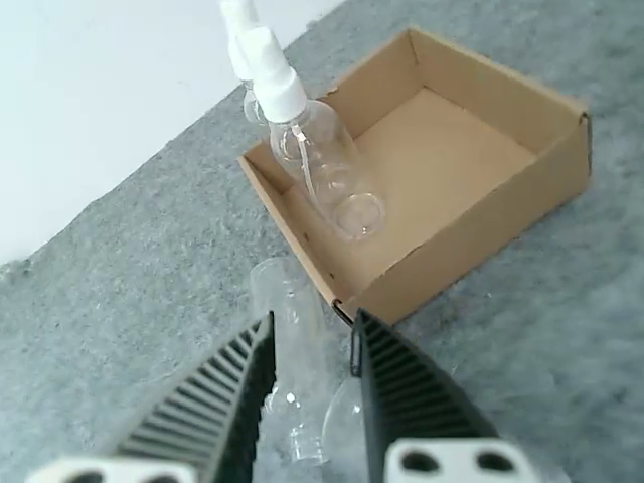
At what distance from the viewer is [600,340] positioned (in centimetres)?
21.0

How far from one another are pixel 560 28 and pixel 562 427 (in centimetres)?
27.8

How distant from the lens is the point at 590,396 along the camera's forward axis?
0.200 m

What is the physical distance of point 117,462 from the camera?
2.89 inches

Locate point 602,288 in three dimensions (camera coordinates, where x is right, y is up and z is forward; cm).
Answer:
(13.7, -2.2, 22.2)

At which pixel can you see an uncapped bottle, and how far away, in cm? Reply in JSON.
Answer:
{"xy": [290, 317], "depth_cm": 29.0}

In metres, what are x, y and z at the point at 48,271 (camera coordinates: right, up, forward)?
(-0.270, -0.028, 0.452)

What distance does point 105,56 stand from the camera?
16.26 inches

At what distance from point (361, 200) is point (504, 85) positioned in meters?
0.113

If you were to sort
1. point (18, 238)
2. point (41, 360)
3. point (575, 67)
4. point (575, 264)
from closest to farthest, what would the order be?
point (575, 264)
point (575, 67)
point (41, 360)
point (18, 238)

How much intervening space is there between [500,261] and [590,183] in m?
0.067

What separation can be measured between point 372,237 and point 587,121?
0.134 m

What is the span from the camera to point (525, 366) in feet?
0.714

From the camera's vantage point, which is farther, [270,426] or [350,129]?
[350,129]

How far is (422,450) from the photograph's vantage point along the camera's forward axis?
74mm

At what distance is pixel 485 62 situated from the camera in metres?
0.261

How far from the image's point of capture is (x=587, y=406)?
19.9cm

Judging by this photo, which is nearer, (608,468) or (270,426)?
(608,468)
